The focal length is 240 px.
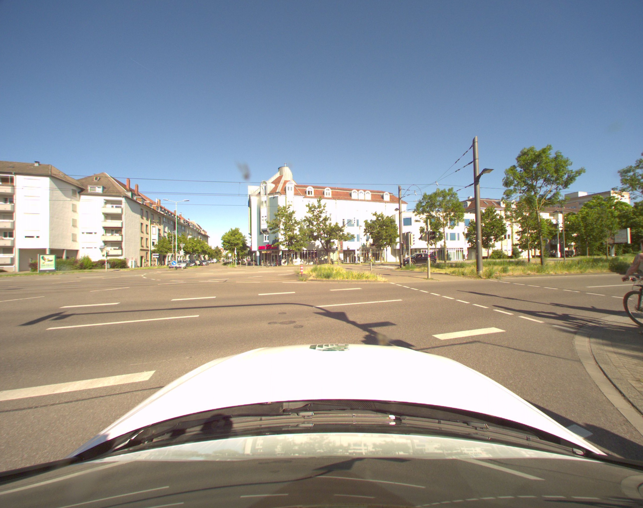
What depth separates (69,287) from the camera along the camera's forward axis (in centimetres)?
1375

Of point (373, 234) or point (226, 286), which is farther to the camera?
point (373, 234)

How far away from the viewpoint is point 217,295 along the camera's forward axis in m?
9.47

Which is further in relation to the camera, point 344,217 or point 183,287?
point 344,217

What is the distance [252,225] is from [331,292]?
136 feet

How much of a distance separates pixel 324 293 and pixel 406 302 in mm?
3260

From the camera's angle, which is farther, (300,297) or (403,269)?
(403,269)

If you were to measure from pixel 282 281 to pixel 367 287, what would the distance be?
5393mm

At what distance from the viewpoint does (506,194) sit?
625 inches

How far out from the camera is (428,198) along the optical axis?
976 inches

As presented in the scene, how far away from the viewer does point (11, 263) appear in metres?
36.0

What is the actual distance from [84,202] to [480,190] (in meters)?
62.4

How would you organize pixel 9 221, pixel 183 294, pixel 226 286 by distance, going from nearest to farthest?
pixel 183 294
pixel 226 286
pixel 9 221

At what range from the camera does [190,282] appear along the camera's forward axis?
14.6 m

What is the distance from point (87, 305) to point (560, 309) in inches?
561

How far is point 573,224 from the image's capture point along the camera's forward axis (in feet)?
152

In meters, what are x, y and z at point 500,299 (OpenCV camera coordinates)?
(5.71, 1.50, 7.89)

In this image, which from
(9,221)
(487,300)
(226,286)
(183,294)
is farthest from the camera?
(9,221)

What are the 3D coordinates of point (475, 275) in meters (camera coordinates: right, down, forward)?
(8.95, 1.38, 14.45)

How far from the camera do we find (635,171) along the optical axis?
1803 cm

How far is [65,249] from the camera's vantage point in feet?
135

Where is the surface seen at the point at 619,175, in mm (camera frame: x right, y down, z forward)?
(23495, -6121, 19285)

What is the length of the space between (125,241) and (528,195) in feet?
202
